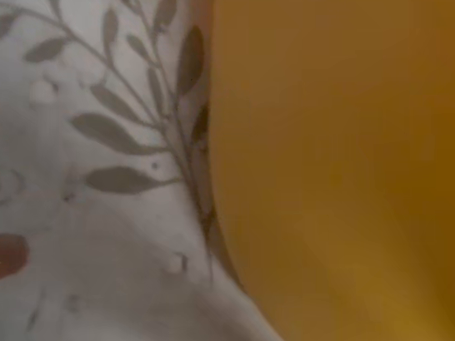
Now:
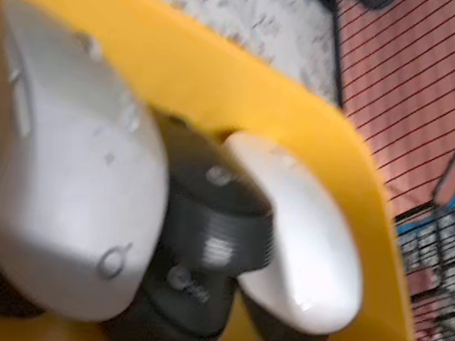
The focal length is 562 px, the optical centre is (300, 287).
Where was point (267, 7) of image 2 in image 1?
out of view
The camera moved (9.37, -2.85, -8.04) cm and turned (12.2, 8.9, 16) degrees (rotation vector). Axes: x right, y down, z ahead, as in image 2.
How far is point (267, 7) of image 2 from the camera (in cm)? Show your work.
In image 1: out of view, so can't triangulate
Estimated depth: about 40.9 cm
